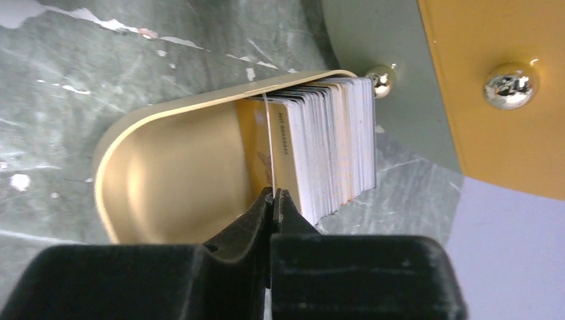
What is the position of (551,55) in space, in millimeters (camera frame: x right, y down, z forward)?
(118, -46, 128)

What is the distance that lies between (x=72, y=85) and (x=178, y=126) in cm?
5.6

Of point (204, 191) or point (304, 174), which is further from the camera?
point (204, 191)

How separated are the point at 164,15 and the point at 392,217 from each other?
33.7 centimetres

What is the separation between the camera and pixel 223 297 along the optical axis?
4.8 centimetres

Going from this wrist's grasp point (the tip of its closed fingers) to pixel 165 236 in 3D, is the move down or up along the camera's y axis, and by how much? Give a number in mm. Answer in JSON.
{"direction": "down", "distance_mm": 31}

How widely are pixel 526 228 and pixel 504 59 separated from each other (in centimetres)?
42.1

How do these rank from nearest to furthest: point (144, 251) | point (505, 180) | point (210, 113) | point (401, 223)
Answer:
1. point (144, 251)
2. point (210, 113)
3. point (505, 180)
4. point (401, 223)

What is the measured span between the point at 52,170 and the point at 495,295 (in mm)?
599

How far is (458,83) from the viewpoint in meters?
0.17

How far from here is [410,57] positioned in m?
0.18

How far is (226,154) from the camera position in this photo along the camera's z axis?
201 mm

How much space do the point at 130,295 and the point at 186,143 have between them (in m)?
0.16

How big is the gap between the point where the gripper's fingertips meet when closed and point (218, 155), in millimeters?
67

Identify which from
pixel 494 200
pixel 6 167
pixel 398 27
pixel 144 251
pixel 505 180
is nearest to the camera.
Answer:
pixel 144 251

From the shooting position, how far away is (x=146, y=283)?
3.2cm

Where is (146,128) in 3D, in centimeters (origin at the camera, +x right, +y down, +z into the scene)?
(-8.1, -1.7, 16.5)

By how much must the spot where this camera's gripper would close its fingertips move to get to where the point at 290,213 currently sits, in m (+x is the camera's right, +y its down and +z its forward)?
(0.007, 0.002, -0.041)

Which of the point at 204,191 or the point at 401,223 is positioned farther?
the point at 401,223

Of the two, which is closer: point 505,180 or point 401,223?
point 505,180

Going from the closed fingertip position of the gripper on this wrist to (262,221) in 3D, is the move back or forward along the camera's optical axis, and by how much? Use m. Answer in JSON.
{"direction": "back", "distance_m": 0.050}

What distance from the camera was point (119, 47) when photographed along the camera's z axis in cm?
15.4

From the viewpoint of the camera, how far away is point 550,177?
0.594 feet

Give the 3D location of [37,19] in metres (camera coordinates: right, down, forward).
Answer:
(-0.115, -0.064, 0.132)

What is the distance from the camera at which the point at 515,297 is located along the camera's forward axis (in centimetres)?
44.6

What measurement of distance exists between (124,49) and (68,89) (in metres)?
0.03

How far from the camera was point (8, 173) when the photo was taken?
138 millimetres
